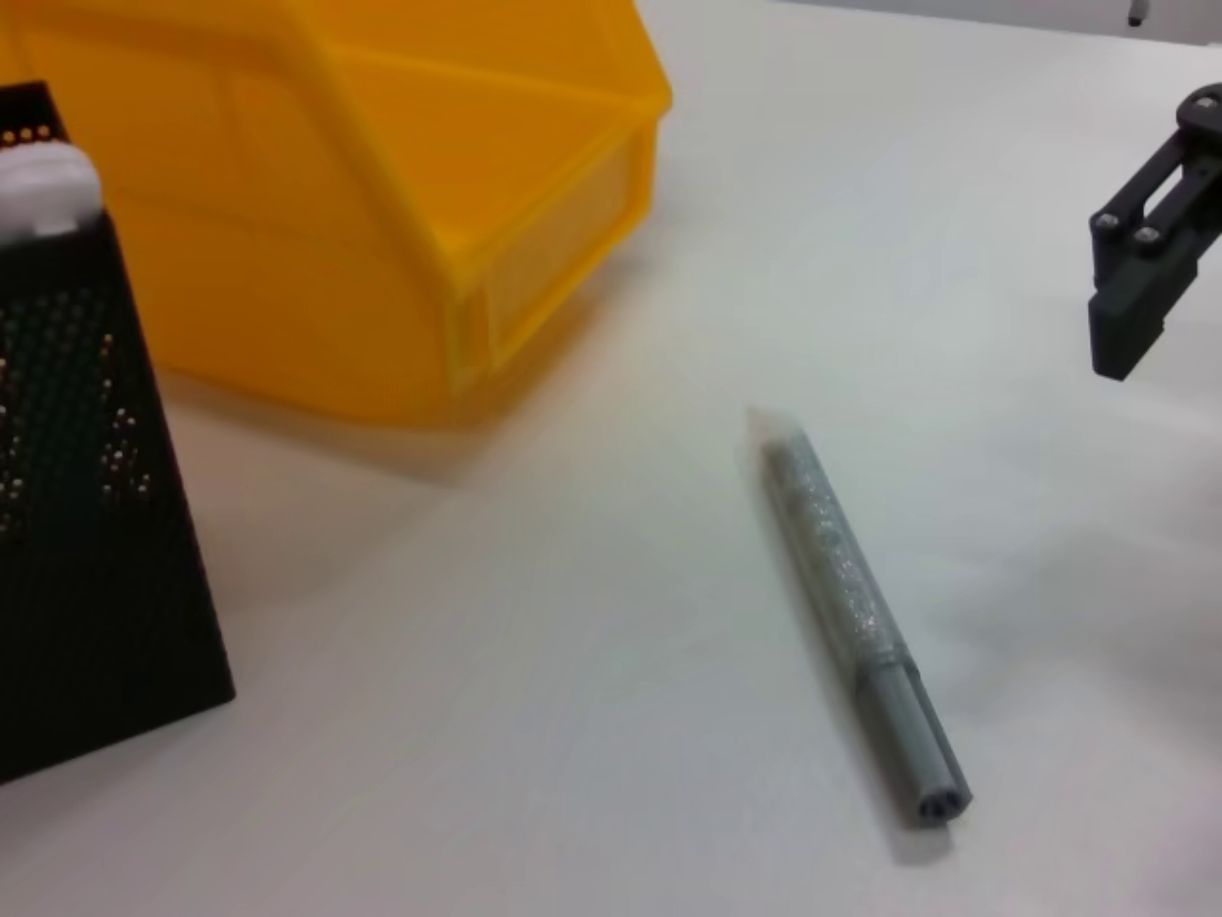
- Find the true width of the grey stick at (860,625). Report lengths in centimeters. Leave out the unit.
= 1.4
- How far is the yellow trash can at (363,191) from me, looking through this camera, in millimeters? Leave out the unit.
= 266
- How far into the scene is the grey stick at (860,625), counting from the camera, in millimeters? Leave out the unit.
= 250
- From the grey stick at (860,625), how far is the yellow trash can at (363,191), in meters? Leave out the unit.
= 0.147
